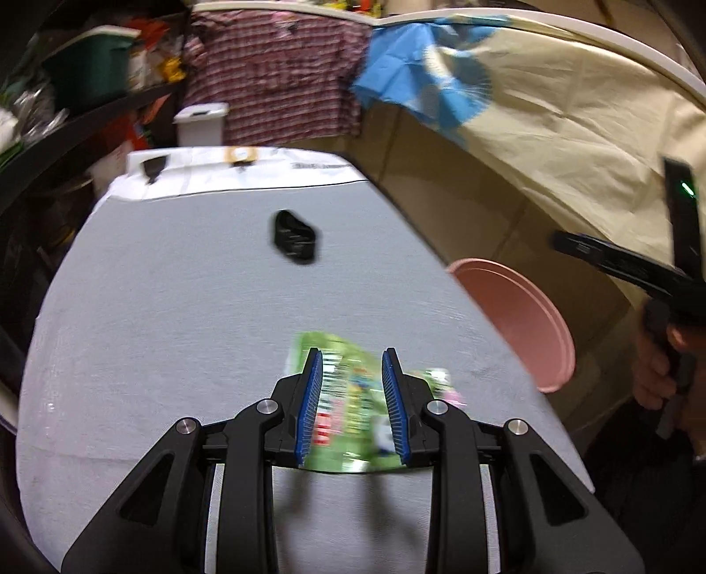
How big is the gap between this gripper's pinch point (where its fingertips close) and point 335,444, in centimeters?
6.3

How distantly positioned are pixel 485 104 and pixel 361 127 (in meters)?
0.76

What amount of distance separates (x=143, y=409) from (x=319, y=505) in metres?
0.13

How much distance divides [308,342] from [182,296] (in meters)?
0.12

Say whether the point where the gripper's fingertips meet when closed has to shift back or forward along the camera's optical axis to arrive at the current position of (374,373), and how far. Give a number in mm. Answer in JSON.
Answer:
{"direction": "forward", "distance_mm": 48}

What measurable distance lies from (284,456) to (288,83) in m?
1.26

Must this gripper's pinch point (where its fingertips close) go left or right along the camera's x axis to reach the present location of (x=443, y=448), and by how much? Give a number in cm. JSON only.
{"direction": "right", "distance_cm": 2.4}

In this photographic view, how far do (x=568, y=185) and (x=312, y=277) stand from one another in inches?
17.62

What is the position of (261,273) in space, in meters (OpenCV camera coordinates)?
(-0.088, -0.014, 0.250)

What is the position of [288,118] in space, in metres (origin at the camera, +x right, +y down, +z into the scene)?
(-0.287, -0.751, 1.012)

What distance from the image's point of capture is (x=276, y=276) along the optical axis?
0.820 feet

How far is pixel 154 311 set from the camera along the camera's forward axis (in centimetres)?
18.6

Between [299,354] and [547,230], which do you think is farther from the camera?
[547,230]

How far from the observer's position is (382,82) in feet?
2.39

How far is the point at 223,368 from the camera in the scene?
0.17m

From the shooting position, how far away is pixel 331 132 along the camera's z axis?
1090 millimetres

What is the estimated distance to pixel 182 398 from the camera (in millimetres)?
146

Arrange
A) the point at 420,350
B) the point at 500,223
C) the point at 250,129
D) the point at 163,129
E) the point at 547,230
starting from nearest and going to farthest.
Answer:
the point at 420,350 → the point at 547,230 → the point at 500,223 → the point at 163,129 → the point at 250,129

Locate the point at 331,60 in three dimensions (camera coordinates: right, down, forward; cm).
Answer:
(-9.4, -97.3, 86.1)

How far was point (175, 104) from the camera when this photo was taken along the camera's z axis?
29.11 inches

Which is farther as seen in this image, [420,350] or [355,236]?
[355,236]

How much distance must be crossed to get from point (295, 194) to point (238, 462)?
0.37 metres

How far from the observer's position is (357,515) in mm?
120

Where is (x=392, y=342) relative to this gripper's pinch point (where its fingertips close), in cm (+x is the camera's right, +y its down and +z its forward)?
(3.3, 1.1, 9.1)

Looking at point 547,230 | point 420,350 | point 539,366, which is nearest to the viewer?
point 420,350

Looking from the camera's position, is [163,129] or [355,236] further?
[163,129]

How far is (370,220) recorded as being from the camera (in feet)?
1.14
